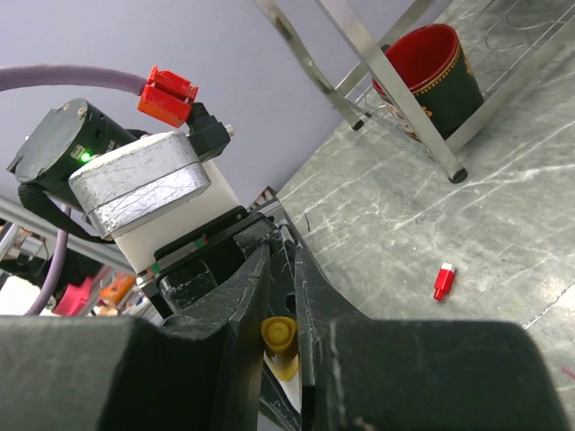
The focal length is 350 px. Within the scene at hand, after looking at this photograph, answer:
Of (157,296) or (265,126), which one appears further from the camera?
(265,126)

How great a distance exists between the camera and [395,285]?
1.402ft

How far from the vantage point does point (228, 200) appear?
175 mm

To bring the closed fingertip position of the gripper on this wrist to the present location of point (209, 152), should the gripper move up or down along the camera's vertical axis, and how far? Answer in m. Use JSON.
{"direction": "up", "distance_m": 0.043}

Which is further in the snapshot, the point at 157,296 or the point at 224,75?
the point at 224,75

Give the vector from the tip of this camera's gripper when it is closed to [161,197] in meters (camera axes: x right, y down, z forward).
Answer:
(-0.040, -0.024, -0.029)

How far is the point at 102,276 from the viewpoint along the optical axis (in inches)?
47.90

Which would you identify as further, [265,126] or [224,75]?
[265,126]

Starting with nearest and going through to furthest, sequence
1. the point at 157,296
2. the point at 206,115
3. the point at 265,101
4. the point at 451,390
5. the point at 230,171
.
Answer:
the point at 451,390, the point at 206,115, the point at 157,296, the point at 265,101, the point at 230,171

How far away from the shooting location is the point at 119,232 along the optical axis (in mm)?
121

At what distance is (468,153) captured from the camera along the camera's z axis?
0.453 metres

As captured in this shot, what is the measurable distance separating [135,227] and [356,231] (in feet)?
1.390

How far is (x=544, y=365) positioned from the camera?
33 millimetres

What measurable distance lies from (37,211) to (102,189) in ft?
0.359

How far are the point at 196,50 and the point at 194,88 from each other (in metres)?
0.533

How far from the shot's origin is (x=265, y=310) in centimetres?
12.2

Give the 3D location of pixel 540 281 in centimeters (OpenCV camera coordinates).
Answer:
(22.6, 6.2, 32.2)

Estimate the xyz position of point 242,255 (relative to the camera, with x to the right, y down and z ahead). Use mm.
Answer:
(-25, 20, 169)

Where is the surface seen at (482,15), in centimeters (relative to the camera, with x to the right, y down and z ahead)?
(30.8, -32.6, 57.4)

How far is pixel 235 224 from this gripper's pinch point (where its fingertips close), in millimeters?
34

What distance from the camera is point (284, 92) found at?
68.1 centimetres

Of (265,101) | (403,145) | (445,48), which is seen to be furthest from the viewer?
(265,101)

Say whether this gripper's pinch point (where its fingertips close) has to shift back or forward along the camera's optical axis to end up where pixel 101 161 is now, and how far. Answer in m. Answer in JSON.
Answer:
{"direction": "back", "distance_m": 0.033}

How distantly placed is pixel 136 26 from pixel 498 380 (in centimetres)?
66.7

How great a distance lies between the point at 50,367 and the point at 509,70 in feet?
1.881

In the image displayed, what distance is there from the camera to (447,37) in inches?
15.73

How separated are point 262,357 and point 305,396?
0.176ft
